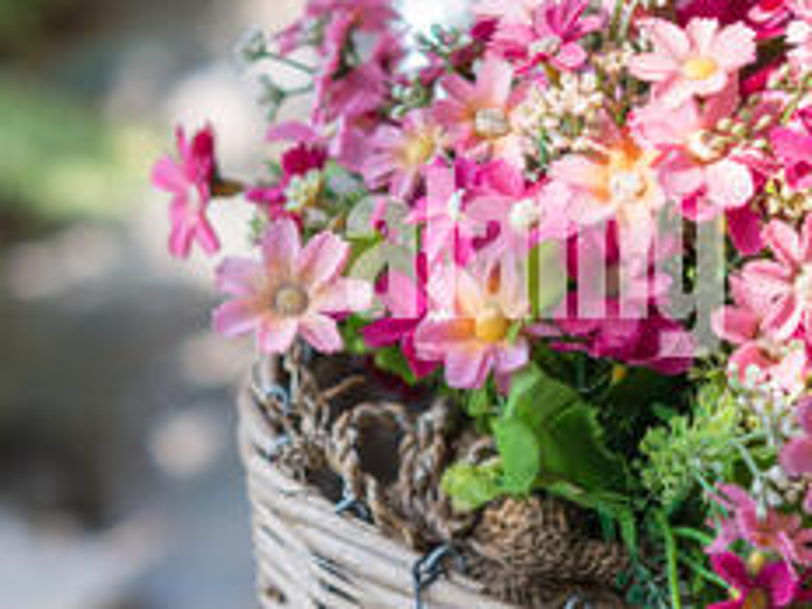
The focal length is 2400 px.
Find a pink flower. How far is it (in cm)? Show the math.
Pixel: (288, 292)
Edge pixels: (215, 313), (369, 285)
Size in pixels = √((369 − 215)² + (313 − 285)²) = 157 px
True size ≈ 4.0 cm
Distance from the camera = focal length × true size / size in pixels = 2400 × 4.0 / 157 = 61.1 cm
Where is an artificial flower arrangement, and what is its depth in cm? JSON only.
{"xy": [743, 236], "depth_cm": 59.9}
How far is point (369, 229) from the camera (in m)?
0.639
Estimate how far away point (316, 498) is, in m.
0.642
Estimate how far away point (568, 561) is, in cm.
63.1
